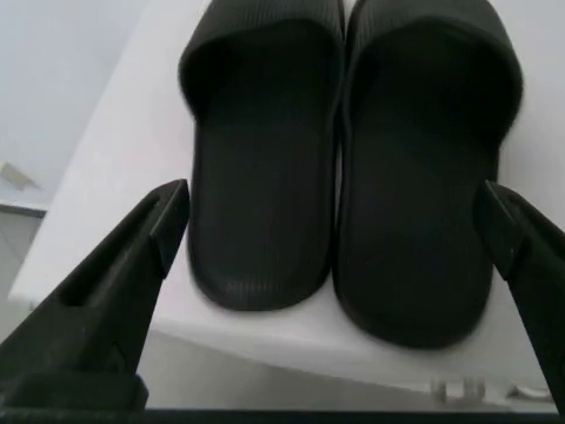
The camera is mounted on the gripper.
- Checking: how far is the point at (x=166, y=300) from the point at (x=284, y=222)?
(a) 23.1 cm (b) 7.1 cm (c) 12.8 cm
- (b) 7.1 cm
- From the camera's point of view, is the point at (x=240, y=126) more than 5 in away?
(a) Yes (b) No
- (a) Yes
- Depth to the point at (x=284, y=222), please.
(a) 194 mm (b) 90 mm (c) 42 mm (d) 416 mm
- (a) 194 mm
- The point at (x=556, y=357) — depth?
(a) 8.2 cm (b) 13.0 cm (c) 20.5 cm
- (a) 8.2 cm
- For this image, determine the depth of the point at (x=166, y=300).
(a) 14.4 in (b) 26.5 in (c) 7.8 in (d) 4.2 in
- (c) 7.8 in
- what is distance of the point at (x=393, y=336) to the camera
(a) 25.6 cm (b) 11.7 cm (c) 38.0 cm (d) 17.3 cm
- (d) 17.3 cm
